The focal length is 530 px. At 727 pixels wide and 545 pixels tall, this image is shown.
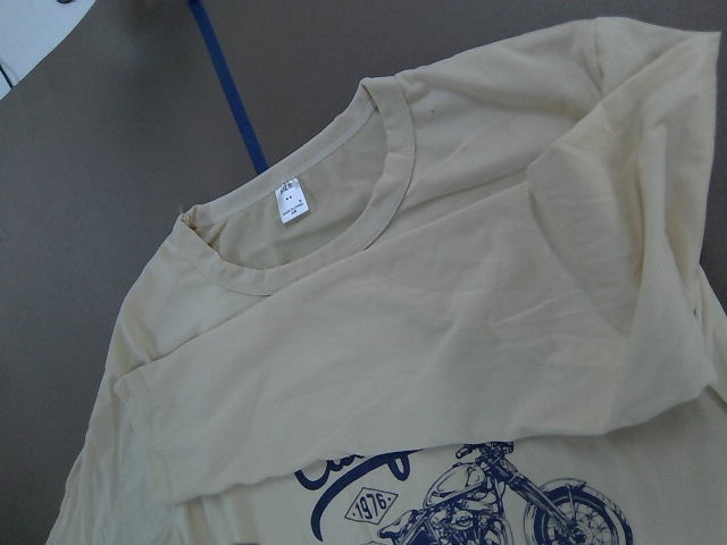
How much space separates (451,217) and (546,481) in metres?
0.15

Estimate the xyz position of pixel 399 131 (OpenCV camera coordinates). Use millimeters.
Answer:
(21, -85, 318)

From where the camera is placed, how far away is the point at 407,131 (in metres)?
0.32

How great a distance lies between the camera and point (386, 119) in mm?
322

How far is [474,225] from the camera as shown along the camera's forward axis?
0.981 ft

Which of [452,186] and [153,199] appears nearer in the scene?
[452,186]

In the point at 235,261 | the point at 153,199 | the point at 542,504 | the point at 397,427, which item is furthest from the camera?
the point at 153,199

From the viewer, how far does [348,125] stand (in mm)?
333

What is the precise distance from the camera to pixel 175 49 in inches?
15.46

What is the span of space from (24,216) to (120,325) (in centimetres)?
16.1

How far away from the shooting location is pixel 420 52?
0.32 metres

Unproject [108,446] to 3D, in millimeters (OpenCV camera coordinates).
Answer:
(-201, 138, 412)

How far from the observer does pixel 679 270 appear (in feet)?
0.80

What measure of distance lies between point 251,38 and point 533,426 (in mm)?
309

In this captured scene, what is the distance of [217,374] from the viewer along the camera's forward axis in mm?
367

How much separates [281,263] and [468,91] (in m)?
0.16

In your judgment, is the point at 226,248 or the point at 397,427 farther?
the point at 226,248

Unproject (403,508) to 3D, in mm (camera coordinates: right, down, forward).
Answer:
(23, 142, 314)

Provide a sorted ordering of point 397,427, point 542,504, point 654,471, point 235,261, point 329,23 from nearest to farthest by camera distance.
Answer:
point 654,471 → point 542,504 → point 397,427 → point 329,23 → point 235,261

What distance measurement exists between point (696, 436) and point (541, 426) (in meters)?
0.07

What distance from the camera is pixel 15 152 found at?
0.47 metres

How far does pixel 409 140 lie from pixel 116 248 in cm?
25.2

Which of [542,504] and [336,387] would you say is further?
[336,387]
